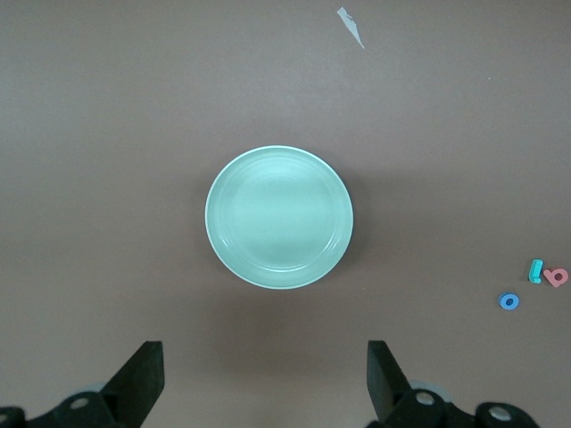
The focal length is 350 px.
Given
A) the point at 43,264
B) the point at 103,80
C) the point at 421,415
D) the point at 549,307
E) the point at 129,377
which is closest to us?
the point at 421,415

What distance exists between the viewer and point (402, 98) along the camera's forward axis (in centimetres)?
43.5

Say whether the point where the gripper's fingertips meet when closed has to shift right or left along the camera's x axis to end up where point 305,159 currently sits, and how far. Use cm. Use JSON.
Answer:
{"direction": "right", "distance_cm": 3.3}

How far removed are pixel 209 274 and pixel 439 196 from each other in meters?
0.343

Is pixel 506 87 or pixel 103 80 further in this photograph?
pixel 103 80

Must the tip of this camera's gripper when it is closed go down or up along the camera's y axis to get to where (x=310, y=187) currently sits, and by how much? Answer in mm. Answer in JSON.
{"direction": "up", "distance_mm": 103}

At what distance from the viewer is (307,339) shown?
0.530 metres

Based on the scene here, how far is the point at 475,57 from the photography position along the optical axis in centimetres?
41.7

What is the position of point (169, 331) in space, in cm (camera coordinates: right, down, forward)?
(-18.8, 17.9, 54.3)

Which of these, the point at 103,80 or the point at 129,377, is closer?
the point at 129,377

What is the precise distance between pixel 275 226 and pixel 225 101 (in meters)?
0.179

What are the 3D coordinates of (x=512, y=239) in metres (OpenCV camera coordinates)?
(0.307, 0.030, 0.469)

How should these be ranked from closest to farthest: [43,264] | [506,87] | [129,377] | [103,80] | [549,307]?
[129,377], [506,87], [103,80], [549,307], [43,264]

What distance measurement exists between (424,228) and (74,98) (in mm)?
507

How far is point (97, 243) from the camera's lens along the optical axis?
1.685ft

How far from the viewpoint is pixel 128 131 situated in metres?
0.468

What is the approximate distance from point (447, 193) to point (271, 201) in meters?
0.236

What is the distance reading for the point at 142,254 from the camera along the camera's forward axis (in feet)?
1.684

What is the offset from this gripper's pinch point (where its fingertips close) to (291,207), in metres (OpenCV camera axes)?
(0.014, -0.077, 0.312)

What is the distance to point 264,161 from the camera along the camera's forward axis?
0.459m

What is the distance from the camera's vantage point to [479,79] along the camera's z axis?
0.423 metres

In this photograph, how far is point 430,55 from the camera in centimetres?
42.1

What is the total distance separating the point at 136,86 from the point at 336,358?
0.486 m

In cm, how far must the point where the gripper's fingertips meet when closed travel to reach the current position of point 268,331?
38.4

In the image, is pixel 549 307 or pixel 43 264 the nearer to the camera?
pixel 549 307

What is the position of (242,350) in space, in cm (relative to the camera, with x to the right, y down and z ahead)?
(-7.2, 21.0, 54.3)

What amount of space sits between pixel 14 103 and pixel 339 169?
0.452m
